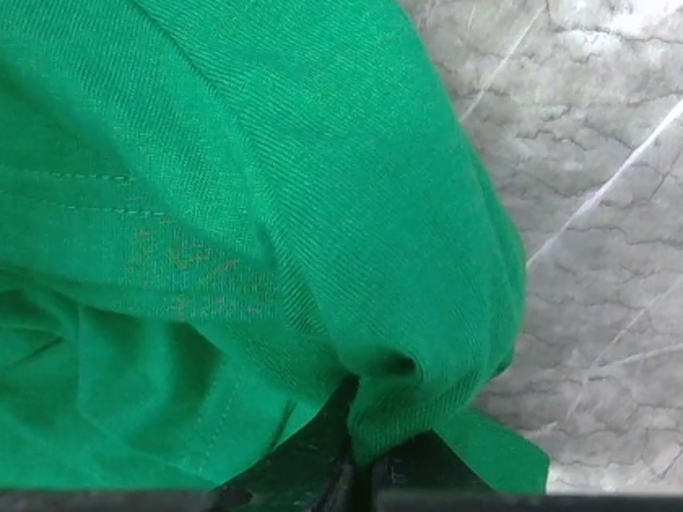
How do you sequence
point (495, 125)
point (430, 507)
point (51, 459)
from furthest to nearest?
point (51, 459) → point (495, 125) → point (430, 507)

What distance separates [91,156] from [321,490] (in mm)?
74

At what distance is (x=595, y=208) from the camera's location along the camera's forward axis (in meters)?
0.17

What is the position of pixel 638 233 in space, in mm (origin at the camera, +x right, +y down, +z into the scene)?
(79, -6, 165)

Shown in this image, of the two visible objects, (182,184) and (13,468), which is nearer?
(182,184)

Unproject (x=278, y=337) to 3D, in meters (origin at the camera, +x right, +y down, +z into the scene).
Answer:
(-0.012, 0.016, 0.126)

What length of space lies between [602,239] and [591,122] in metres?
0.03

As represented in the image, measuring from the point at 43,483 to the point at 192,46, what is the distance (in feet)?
0.48

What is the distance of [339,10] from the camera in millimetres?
98

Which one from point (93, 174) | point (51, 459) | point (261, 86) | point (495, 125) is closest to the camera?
point (261, 86)

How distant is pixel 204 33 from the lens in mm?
97

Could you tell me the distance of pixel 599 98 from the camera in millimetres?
158

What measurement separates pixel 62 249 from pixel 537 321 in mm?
119

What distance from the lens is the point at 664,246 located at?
0.541ft

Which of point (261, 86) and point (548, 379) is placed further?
point (548, 379)

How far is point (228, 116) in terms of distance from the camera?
3.77 inches

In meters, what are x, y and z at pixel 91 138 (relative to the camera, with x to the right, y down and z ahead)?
(-0.041, -0.019, 0.111)

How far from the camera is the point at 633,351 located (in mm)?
173

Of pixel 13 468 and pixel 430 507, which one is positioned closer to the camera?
pixel 430 507

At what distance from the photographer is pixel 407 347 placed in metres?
0.10

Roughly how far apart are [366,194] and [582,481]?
0.14 m

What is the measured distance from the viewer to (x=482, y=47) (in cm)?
15.8
